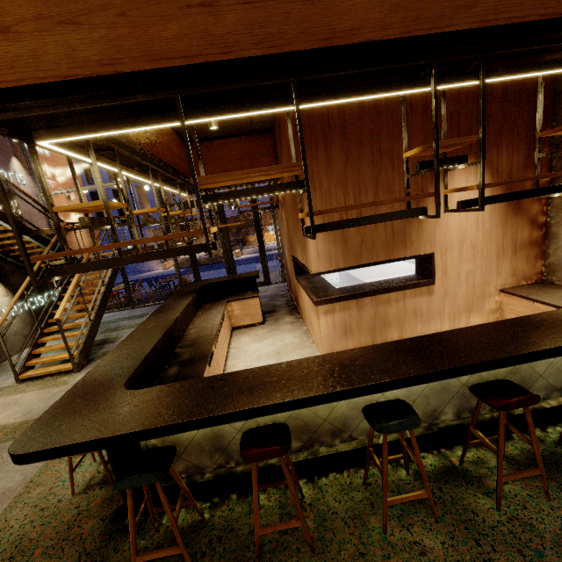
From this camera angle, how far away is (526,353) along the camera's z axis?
2326 millimetres

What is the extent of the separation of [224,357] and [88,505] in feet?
8.97

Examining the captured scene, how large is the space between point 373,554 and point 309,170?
167 inches

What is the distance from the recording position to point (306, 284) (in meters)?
5.66

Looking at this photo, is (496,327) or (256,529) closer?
(256,529)

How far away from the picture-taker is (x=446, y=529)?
2236 millimetres

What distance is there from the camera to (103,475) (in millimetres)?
3297

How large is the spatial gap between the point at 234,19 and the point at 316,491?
3.96m

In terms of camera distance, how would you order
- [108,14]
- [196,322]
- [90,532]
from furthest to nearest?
[196,322], [90,532], [108,14]

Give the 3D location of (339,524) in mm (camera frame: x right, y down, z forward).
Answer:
(498, 2077, 2395)

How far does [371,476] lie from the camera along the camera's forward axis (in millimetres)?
2770

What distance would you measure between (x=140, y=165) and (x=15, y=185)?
5.79 metres

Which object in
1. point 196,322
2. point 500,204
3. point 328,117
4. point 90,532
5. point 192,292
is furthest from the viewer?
point 192,292

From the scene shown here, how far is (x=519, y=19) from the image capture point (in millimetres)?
2104

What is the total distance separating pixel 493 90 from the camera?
4152 mm

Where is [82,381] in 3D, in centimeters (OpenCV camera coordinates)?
(-216, 110, 307)

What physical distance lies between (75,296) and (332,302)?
5.91m

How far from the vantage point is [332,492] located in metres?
2.68

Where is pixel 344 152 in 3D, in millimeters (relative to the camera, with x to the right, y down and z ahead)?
(938, -1896, 4141)

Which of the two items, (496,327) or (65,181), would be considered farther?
(65,181)

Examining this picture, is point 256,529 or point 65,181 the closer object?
point 256,529

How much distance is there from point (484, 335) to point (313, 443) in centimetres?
200

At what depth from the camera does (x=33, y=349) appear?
21.3 feet
